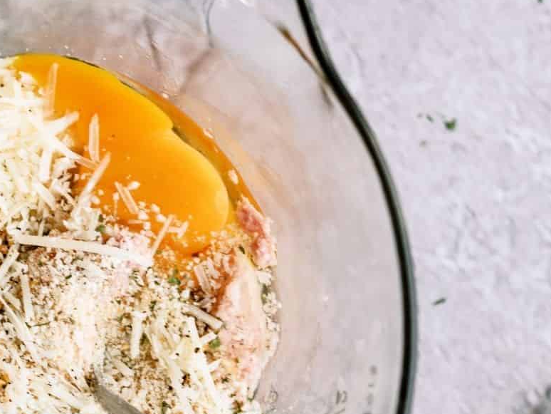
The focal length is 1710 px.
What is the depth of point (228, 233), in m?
0.401
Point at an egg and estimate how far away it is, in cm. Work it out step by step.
Pixel: (139, 150)
Opposite edges: (41, 53), (218, 229)
Apparent size = √((218 − 41)² + (229 − 53)²) = 250 px
Actual size ≈ 5.8 cm
Depth = focal length × actual size ÷ apparent size = 1710 × 5.8 ÷ 250 = 39.7 cm
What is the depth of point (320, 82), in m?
0.396
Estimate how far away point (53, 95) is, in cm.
39.9
